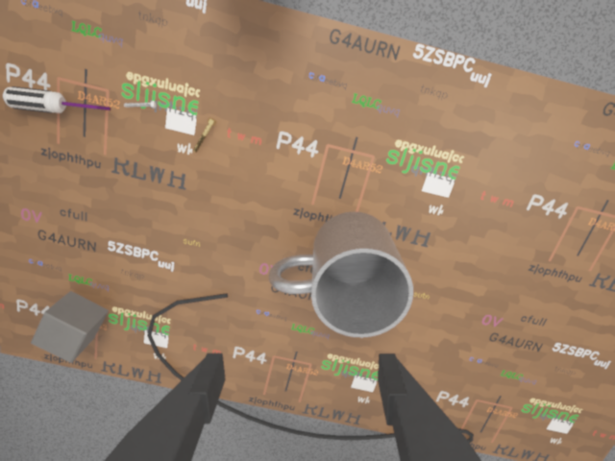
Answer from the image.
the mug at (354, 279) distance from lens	14.2 inches
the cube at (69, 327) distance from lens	13.6 inches
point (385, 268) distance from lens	13.8 inches
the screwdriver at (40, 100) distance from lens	11.8 inches
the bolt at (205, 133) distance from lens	12.4 inches
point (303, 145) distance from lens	12.7 inches
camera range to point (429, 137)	12.5 inches
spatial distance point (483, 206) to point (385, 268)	4.1 inches
